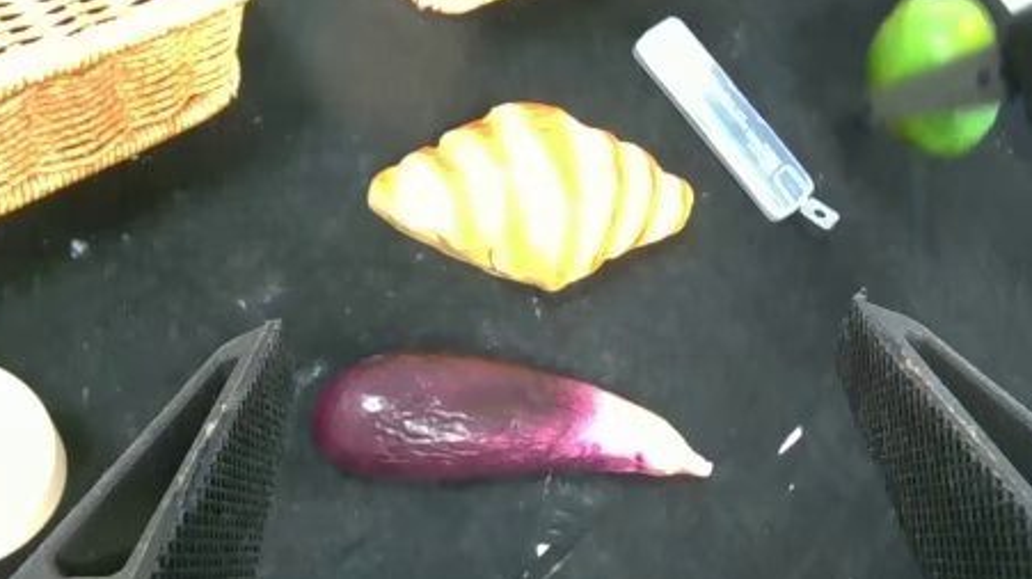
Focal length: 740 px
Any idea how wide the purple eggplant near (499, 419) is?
Around 4.0 cm
